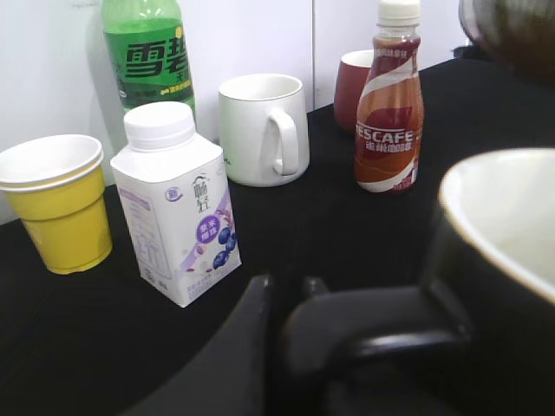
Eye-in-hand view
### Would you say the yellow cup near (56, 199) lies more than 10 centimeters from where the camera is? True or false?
True.

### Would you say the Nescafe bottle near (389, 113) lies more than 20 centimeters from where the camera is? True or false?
True.

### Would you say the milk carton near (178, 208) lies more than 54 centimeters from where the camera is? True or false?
False.

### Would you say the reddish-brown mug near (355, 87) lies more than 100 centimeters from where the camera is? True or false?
False.

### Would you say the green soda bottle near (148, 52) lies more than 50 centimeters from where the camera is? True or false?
False.

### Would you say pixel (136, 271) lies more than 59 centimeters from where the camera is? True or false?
False.

